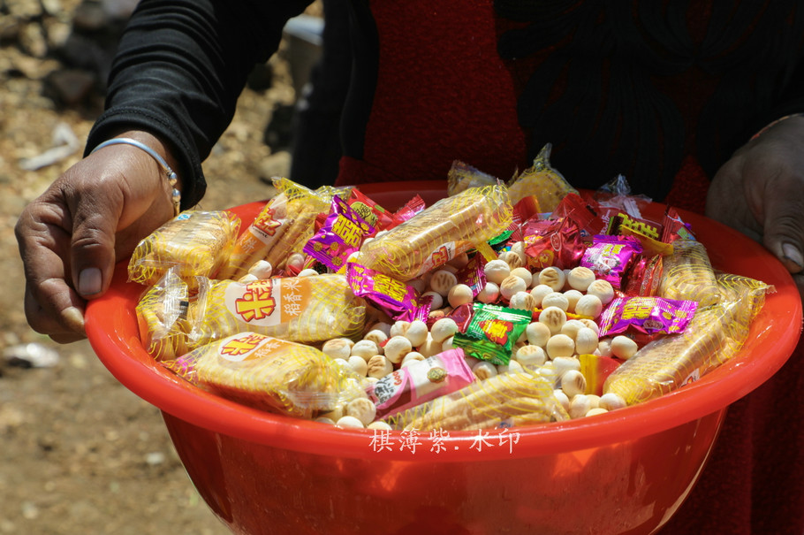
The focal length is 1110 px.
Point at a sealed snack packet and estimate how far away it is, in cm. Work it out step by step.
Position in the image: (269, 375)
Edges: (163, 363), (362, 393)
Size in pixels = √((362 − 163)² + (393 − 363)²) = 201 px
Real size ≈ 10.5 cm
Depth = focal length × real size / size in pixels = 1110 × 10.5 / 201 = 58.0 cm
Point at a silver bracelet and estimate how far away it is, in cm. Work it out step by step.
Position in the image: (158, 160)
Edges: (116, 137), (180, 192)
Size in pixels = √((180 − 116)² + (192 − 137)²) = 84 px
Real size ≈ 5.6 cm
Depth = focal length × real size / size in pixels = 1110 × 5.6 / 84 = 74.0 cm
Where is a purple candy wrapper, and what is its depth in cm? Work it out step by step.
Position in the image: (647, 316)
Edges: (600, 318), (694, 312)
Size in pixels = √((694 − 600)² + (318 − 312)²) = 94 px
Real size ≈ 5.5 cm
Depth = focal length × real size / size in pixels = 1110 × 5.5 / 94 = 64.9 cm
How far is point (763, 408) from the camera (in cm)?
79.0
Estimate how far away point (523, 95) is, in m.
0.785
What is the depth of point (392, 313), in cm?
65.5
